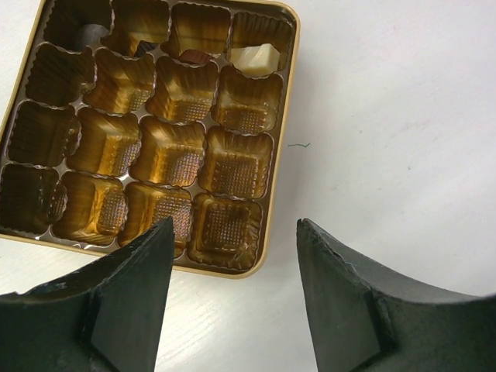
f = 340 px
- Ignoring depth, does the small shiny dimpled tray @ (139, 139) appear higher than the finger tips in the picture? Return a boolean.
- true
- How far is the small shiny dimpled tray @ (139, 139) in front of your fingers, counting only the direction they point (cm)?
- 7.7 centimetres
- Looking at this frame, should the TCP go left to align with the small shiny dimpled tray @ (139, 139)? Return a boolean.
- true
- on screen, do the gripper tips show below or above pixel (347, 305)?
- above
